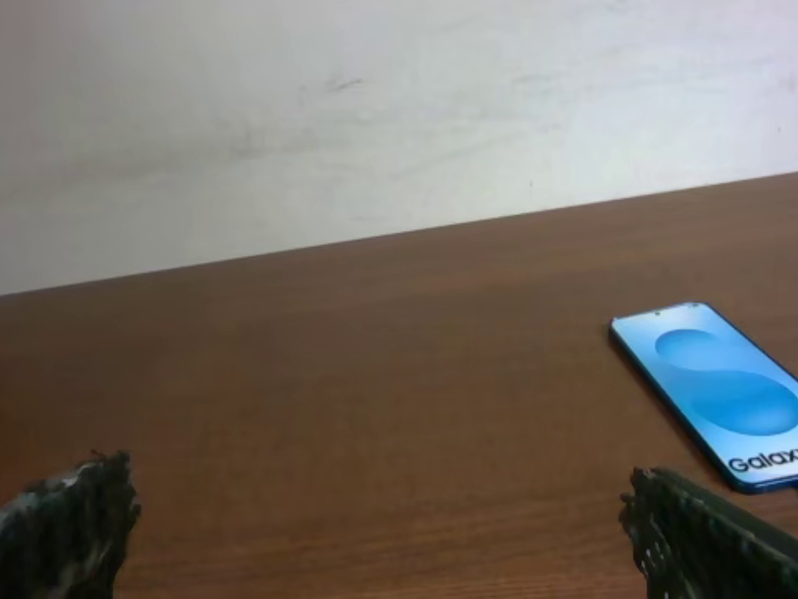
the phone near [778, 441] depth along approach from the fingertips: 15.2 centimetres
the phone near [778, 441] left/right from fingers: right by 20.7 centimetres
